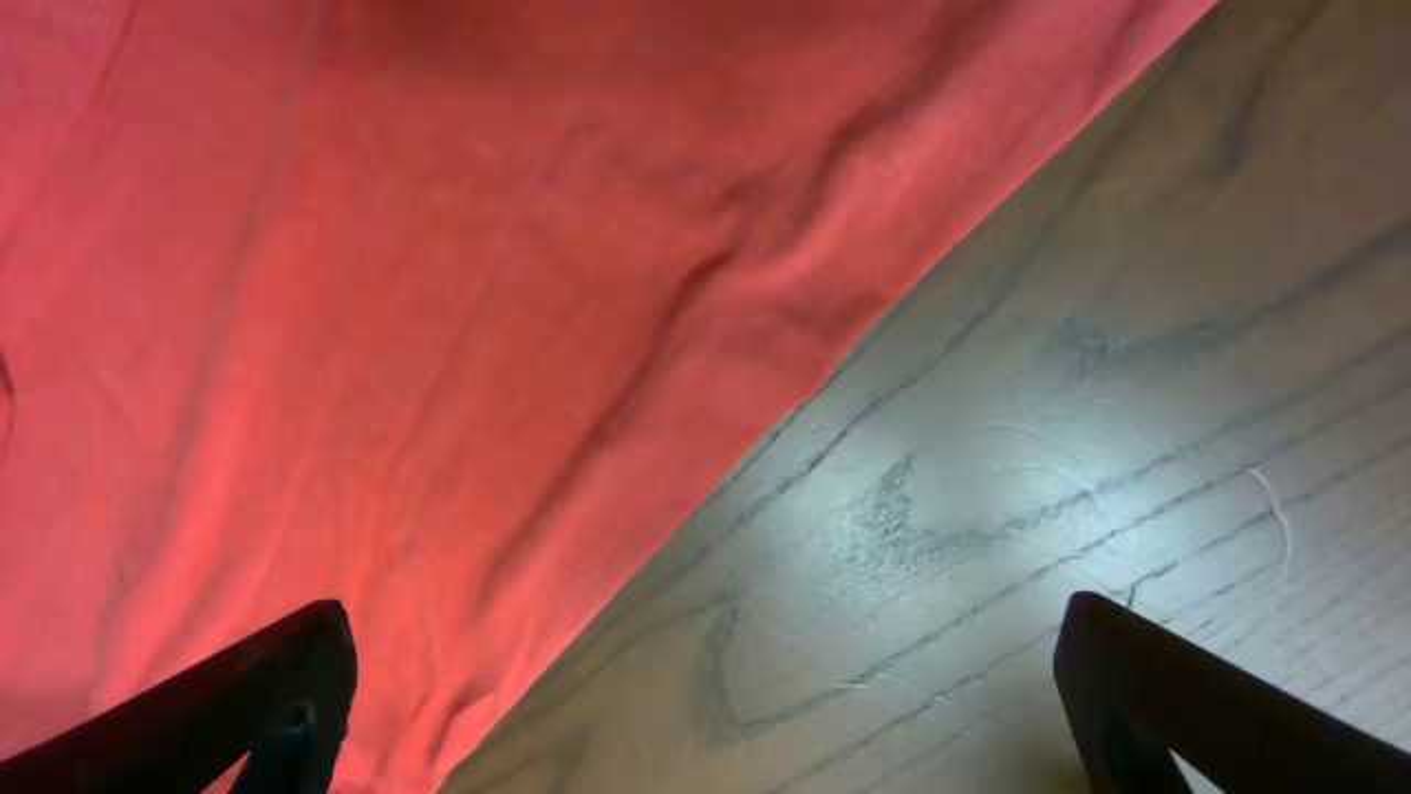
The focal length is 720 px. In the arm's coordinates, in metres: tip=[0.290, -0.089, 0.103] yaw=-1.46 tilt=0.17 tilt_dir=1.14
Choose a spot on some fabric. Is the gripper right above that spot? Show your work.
Fabric: at (448, 254)
Going straight down, the gripper lands at: (759, 383)
Gap right in the picture ≈ -0.089 m
Gap up in the picture ≈ 0.034 m
Picture right, in the arm's axes = (cos(yaw), sin(yaw)) = (cos(-1.46), sin(-1.46)) = (0.111, -0.994)
Picture up, in the arm's axes = (-sin(yaw), cos(yaw)) = (0.994, 0.111)
Move = gap right * picture right + gap up * picture up = -0.089 * (0.111, -0.994) + 0.034 * (0.994, 0.111) = (0.024, 0.092) m
New position = tip + move = (0.290, -0.089) + (0.024, 0.092) = (0.314, 0.003) m
Distance to move = sqrt(0.024^2 + 0.092^2) = 0.095 m
Lined up (within 0.02 m)? 0.095 >= 0.02, so no
